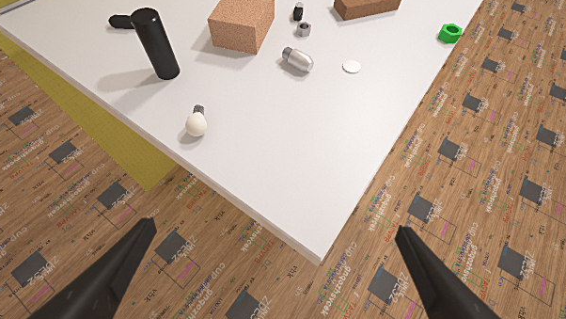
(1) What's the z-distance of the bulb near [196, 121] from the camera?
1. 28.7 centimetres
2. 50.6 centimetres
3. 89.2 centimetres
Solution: 1
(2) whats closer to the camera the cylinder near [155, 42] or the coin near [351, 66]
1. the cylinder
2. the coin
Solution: 1
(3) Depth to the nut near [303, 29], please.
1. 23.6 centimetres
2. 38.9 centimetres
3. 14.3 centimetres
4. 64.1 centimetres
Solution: 2
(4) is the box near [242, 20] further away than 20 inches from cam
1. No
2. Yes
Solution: 1
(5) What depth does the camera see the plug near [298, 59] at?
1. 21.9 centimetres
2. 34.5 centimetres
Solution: 2
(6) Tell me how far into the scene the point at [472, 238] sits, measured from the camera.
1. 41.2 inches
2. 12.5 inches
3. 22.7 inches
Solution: 1
